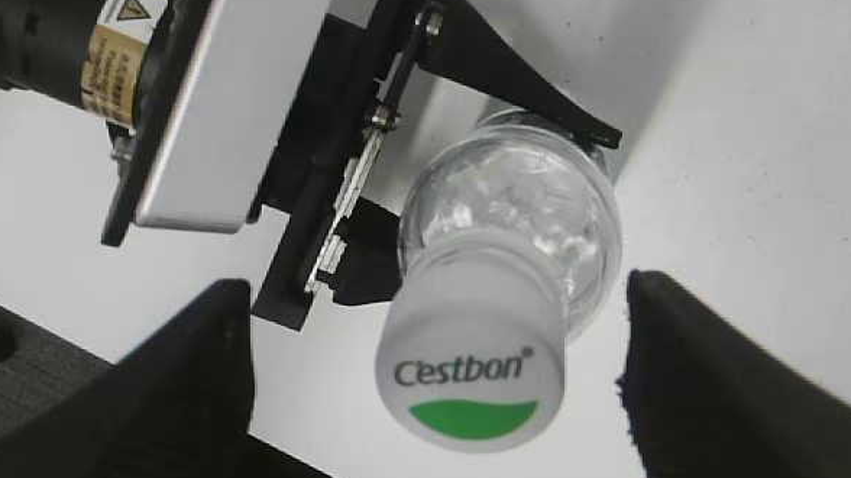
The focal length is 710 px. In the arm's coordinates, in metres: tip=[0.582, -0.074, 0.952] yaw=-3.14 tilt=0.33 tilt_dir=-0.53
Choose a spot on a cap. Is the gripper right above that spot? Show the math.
Cap: pixel (473, 364)
Spot straight below the gripper: (439, 332)
Offset right in the image ≈ 0.007 m
Offset up in the image ≈ -0.002 m
Image right, in the arm's axes = (cos(yaw), sin(yaw)) = (cos(-3.14), sin(-3.14)) = (-1.000, -0.002)
Image up, in the arm's axes = (-sin(yaw), cos(yaw)) = (0.002, -1.000)
Move = offset right · image right + offset up · image up = 0.007 · (-1.000, -0.002) + (-0.002) · (0.002, -1.000) = (-0.007, 0.002) m
Goal = tip + move = (0.582, -0.074) + (-0.007, 0.002) = (0.575, -0.072) m
Distance to move = √((-0.007)² + 0.002²) = 0.007 m
Lined up (within 0.02 m)? 0.007 < 0.02, so yes
